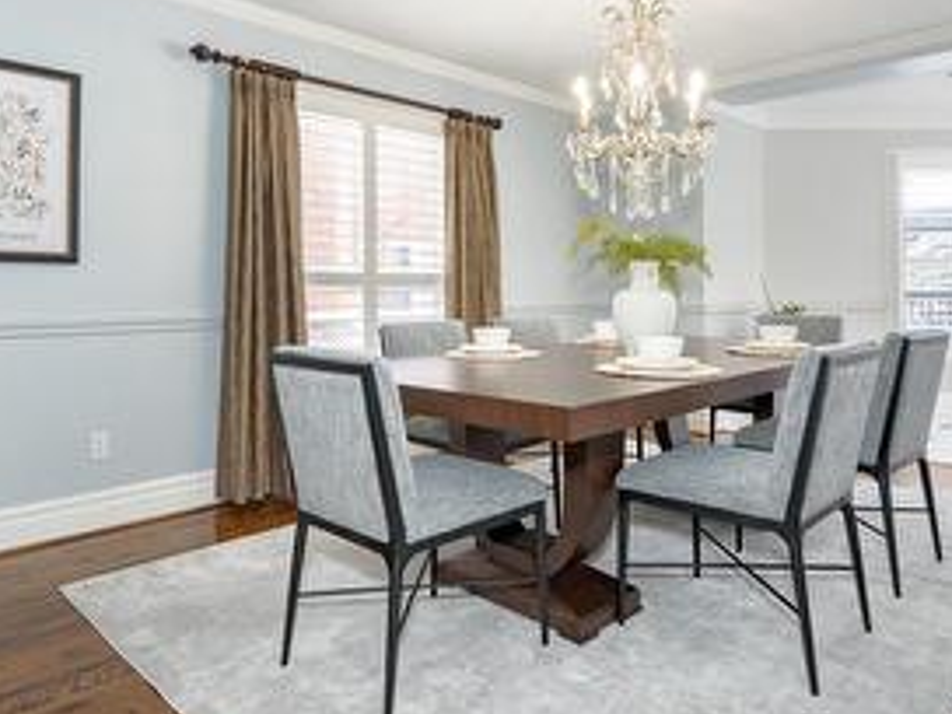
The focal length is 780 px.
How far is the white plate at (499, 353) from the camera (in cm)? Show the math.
Edge pixels: (448, 351), (540, 353)
Actual span ≈ 34.3 cm
Span in pixels = √((540 − 448)² + (353 − 351)²) = 92 px
Depth = focal length × actual span / span in pixels = 780 × 34.3 / 92 = 290.8 cm
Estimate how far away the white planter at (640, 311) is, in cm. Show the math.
Edge pixels: (636, 260), (636, 350)
Actual span ≈ 32.1 cm
Span in pixels = 350 − 260 = 90 px
Depth = focal length × actual span / span in pixels = 780 × 32.1 / 90 = 278.2 cm
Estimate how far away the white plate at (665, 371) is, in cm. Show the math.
Edge pixels: (595, 368), (720, 370)
Actual span ≈ 37.9 cm
Span in pixels = √((720 − 595)² + (370 − 368)²) = 125 px
Depth = focal length × actual span / span in pixels = 780 × 37.9 / 125 = 236.5 cm
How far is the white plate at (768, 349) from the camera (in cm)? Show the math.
Edge pixels: (729, 348), (805, 349)
Actual span ≈ 29.4 cm
Span in pixels = √((805 − 729)² + (349 − 348)²) = 76 px
Depth = focal length × actual span / span in pixels = 780 × 29.4 / 76 = 301.7 cm
